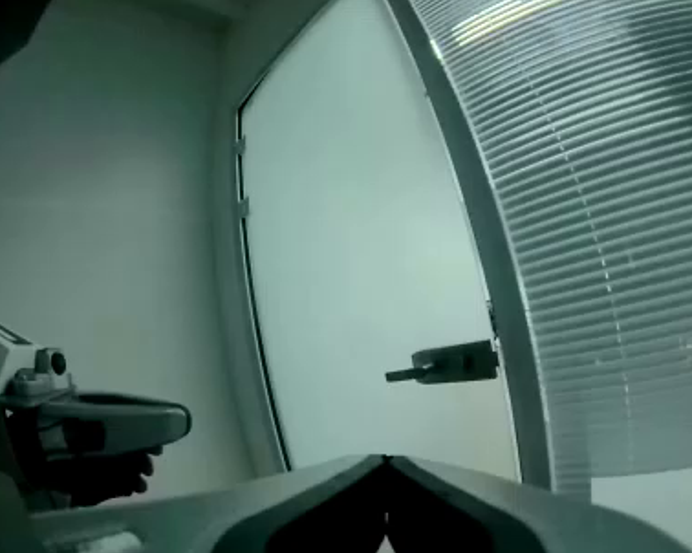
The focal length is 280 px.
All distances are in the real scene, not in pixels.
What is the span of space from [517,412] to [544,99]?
0.60 metres

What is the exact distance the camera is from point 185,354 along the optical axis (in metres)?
1.09

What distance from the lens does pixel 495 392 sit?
1.460 ft

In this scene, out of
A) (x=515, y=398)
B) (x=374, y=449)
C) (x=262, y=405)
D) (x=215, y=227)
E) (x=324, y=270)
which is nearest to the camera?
(x=515, y=398)

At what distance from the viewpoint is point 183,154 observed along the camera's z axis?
1.33m

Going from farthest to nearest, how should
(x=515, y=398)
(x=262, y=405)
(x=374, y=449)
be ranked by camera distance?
(x=262, y=405)
(x=374, y=449)
(x=515, y=398)

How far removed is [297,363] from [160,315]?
677mm

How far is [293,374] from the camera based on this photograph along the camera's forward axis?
2.875 ft

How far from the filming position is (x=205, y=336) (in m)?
1.16

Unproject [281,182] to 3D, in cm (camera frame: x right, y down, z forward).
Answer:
(-23.0, -33.2, 96.8)

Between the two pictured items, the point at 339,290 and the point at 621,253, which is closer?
the point at 621,253

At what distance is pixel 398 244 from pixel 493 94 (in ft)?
1.26

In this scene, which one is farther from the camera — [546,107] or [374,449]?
[374,449]

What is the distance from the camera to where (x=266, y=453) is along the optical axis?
3.197 feet

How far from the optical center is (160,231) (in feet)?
3.85

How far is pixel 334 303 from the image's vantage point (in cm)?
75.3

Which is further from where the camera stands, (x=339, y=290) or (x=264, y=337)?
(x=264, y=337)

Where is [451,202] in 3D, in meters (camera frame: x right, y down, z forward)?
(0.210, -0.156, 0.535)

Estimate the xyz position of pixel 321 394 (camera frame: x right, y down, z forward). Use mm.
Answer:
(-81, 350, 781)

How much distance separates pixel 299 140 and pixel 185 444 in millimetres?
1237

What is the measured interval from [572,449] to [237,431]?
1.23 m

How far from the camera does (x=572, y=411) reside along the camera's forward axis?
1.124 feet

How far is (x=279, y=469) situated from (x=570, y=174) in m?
1.26
